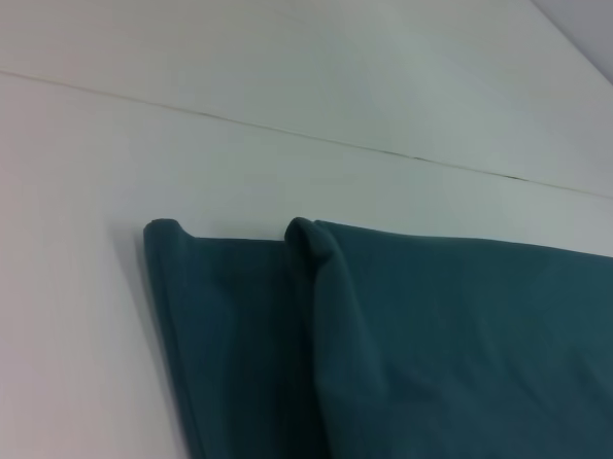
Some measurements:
Does the surface at 18,45 or the surface at 58,239 sit farther from the camera? Answer: surface at 18,45
closest to cam between the surface at 604,423 and the surface at 174,255? Answer: surface at 174,255
Find the distance between the surface at 155,198 and the camera. Report lengths in cm. Answer: 30.3
Distance from camera: which is greater, the surface at 133,419 or the surface at 281,120? Answer: surface at 281,120
